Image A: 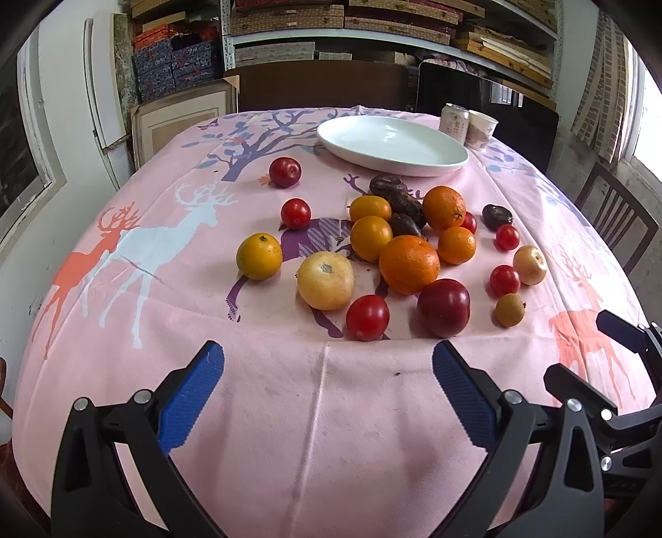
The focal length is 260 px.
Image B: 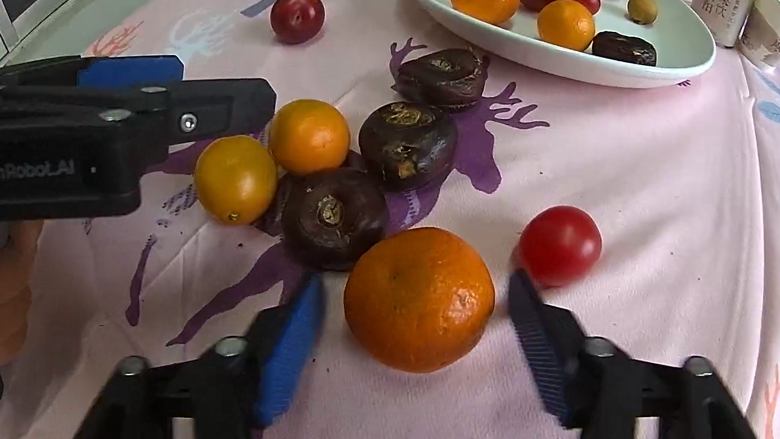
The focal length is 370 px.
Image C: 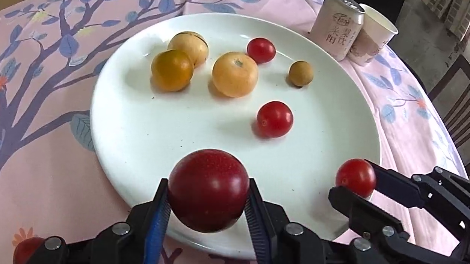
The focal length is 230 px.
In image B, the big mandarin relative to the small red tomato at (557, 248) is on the left.
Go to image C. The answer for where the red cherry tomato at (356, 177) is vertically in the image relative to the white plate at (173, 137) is down.
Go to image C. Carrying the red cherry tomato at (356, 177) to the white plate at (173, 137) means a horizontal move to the left in the frame.
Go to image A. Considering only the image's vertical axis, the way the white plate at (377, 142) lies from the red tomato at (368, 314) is up.
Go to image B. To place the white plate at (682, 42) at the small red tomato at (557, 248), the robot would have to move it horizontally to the left in the image.
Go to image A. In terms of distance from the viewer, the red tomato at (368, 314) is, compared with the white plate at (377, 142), closer.
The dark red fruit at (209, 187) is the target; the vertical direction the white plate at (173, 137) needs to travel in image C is down.
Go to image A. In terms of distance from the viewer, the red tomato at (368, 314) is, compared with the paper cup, closer.
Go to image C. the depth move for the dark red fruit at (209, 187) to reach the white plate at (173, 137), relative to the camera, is farther
